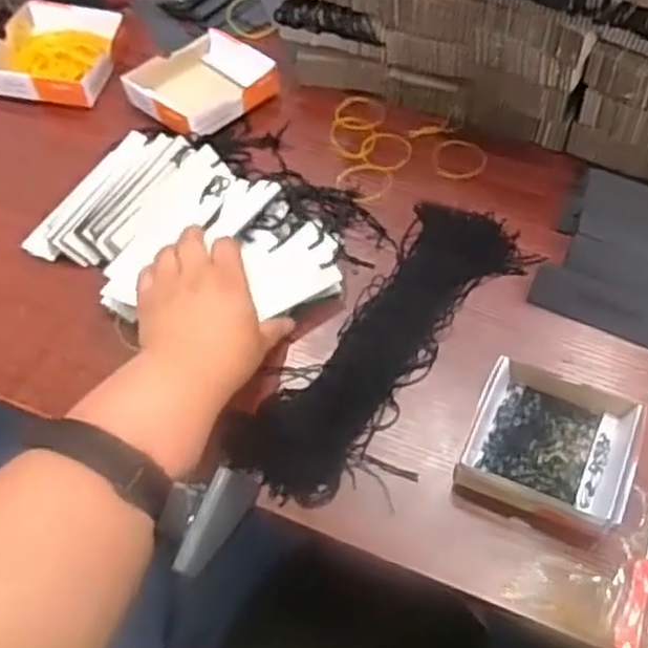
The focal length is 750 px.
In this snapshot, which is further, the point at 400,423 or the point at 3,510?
the point at 400,423

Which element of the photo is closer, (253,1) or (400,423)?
(400,423)

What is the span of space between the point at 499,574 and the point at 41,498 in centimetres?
28.7

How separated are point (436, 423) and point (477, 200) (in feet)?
0.741

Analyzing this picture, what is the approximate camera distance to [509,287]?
24.38 inches

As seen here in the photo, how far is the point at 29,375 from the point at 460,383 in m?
0.330

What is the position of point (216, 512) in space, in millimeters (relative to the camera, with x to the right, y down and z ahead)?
(-62, 112, 447)

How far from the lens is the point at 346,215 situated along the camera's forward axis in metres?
0.671

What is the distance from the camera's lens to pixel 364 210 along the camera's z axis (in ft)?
2.215

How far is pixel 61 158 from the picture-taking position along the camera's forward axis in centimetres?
75.1

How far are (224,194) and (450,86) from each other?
243mm

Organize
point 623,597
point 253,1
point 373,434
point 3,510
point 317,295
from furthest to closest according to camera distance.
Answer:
1. point 253,1
2. point 317,295
3. point 373,434
4. point 623,597
5. point 3,510

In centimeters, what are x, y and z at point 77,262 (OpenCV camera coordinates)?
(-20.1, -4.9, 65.9)

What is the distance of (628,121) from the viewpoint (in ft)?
2.108

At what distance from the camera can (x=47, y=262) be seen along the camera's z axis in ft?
2.189

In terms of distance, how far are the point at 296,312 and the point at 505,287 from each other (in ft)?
0.574

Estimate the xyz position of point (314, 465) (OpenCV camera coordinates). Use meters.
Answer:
(-0.005, 0.101, 0.533)

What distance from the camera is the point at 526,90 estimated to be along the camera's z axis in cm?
67.5

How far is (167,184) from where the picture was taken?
0.671m

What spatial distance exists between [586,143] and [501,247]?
139mm

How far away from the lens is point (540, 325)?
1.977 feet

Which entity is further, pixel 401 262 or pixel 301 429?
pixel 401 262

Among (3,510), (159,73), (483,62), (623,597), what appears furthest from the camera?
(159,73)
